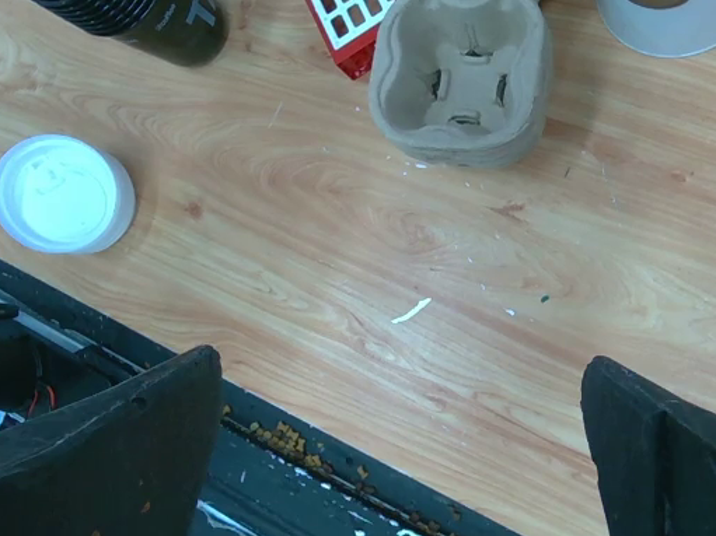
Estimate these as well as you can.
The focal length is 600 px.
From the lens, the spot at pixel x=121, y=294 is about 54.1 centimetres away.
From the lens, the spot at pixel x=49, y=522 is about 8.6 centimetres away.
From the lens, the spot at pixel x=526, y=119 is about 33.3 centimetres away.
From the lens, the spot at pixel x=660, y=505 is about 9.1 centimetres away.
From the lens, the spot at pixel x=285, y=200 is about 48.5 centimetres away.
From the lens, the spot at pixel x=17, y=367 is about 52.7 centimetres away.
